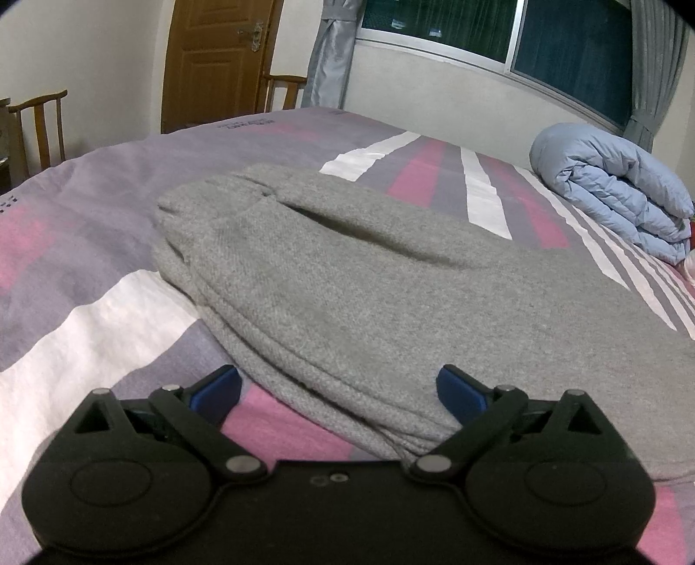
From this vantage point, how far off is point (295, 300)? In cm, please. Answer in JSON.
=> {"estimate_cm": 15.1}
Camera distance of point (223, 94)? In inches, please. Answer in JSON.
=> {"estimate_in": 60.8}
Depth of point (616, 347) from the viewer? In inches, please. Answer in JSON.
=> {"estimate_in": 7.1}
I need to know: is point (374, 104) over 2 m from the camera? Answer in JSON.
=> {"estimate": false}
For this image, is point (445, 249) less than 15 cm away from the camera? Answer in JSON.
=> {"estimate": false}
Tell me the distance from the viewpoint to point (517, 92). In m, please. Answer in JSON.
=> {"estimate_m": 1.218}
